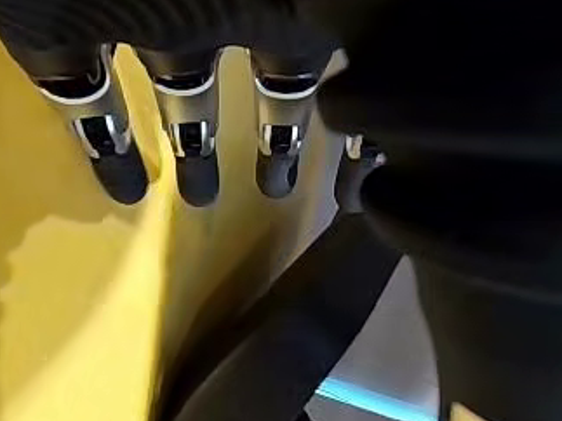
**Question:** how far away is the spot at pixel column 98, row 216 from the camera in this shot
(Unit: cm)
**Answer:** Approx. 16.7 cm

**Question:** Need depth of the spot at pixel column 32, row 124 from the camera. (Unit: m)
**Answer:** Approx. 0.127 m

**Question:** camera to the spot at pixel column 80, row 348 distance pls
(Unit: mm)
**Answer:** Approx. 156 mm

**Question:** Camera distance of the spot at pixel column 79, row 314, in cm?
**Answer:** Approx. 15.7 cm

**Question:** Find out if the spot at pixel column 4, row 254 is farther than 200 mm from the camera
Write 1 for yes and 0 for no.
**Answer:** 0

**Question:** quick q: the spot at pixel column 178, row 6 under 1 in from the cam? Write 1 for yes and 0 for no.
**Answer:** 0

